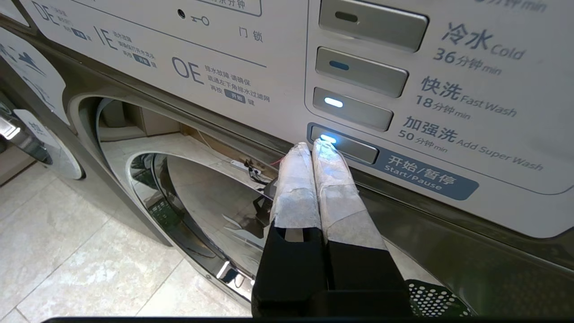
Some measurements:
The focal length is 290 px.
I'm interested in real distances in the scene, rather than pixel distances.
How far apart, point to point, are point <119, 249> and point <135, 262>? Roughly is fine.
~9 centimetres
What's the distance to point <119, 249> from the camera position? Roughly is fine.
~102 centimetres
I want to know how far point <37, 239> is from the camera. Roughly is fine.
~105 centimetres
How far away from the viewer does point <84, 289> sit? Roughly is fine.
~94 centimetres
Of the two, point <35, 280> and point <18, 211>, which is closest to the camera?
Point <35, 280>
Give me the direct distance from point <84, 289> to point <18, 211>. Roughly is fine.
~48 centimetres
How far does point <119, 303> lie from the point of view of this shot? Roughly is fine.
~92 centimetres
Along the viewing direction, how far away is point <135, 262>? Roughly is fine.
~99 centimetres
